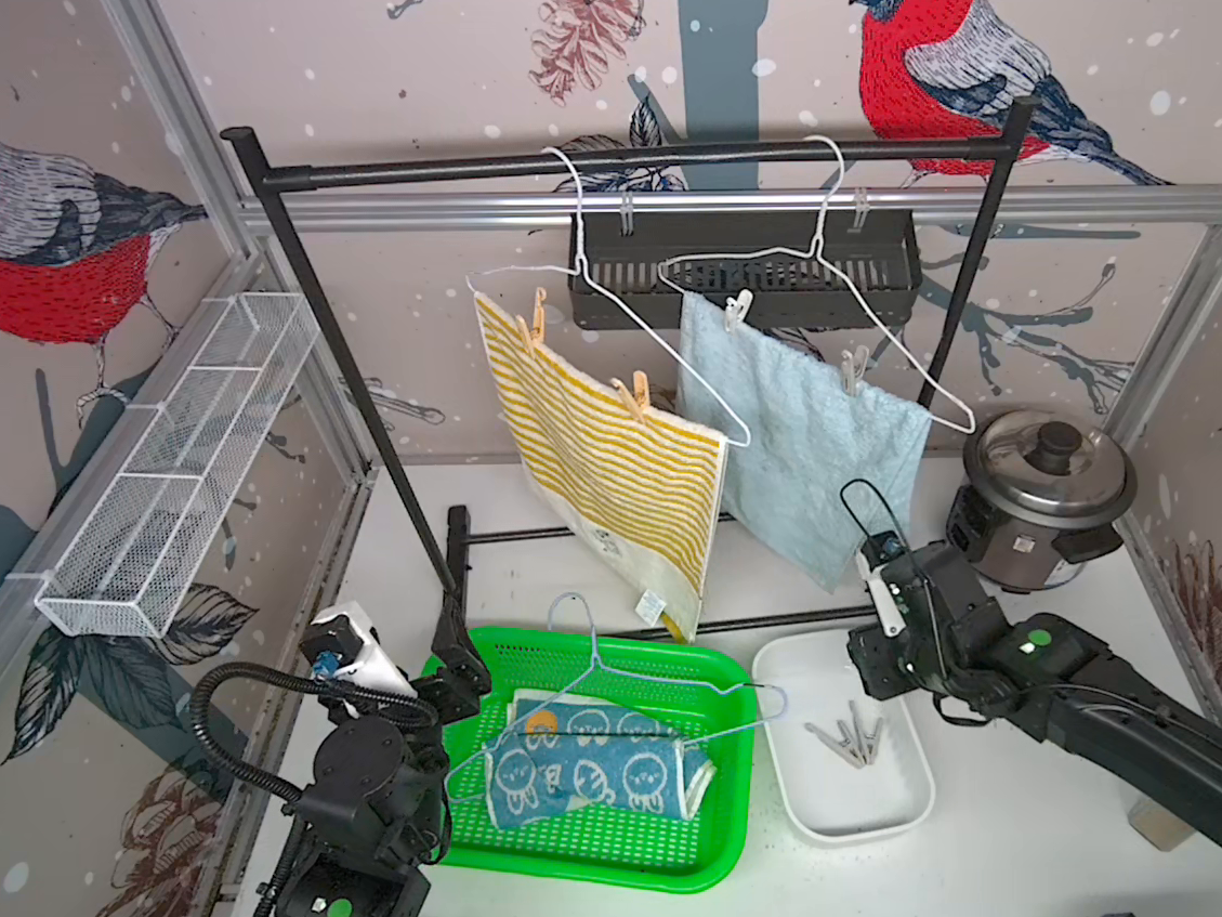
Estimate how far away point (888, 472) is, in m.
0.82
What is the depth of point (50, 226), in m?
0.71
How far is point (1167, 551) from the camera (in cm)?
113.1
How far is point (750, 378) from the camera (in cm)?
87.8
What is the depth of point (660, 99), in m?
0.89
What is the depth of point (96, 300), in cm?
76.5
